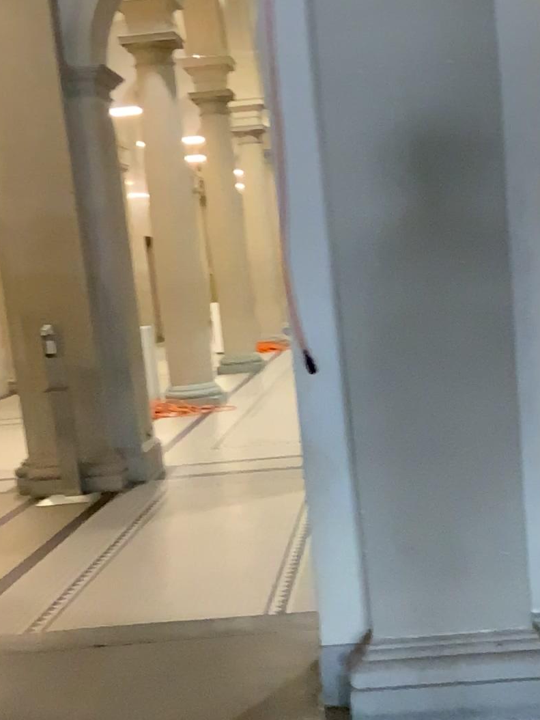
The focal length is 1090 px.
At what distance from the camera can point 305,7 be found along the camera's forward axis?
3527 millimetres

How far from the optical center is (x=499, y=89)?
3466 mm

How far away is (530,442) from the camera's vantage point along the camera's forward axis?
142 inches

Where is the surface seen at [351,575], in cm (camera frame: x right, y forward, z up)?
(28, 369, -74)

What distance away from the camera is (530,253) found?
3546 millimetres

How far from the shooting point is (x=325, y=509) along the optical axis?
3725mm

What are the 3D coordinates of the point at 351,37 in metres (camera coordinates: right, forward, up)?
(0.25, 3.45, 0.99)

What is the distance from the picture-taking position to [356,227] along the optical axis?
3499 millimetres

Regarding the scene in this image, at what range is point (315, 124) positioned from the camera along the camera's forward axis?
355cm

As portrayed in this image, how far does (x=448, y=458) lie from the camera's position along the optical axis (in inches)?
139

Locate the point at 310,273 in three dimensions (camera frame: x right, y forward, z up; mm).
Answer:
(134, 3621, 283)

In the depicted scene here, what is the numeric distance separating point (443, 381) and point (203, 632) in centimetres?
183

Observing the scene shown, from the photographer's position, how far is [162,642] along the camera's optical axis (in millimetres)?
4628
